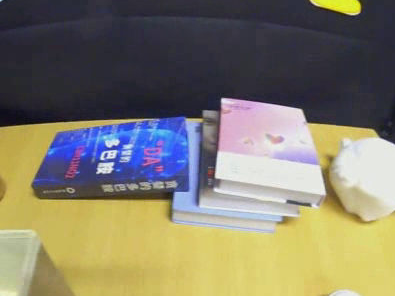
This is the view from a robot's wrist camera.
the wooden table at (160, 277) depth (from camera) - 411 mm
the dark blue book at (110, 159) depth (from camera) - 538 mm
the point at (265, 22) depth (from camera) - 713 mm
the point at (261, 246) depth (from camera) - 473 mm
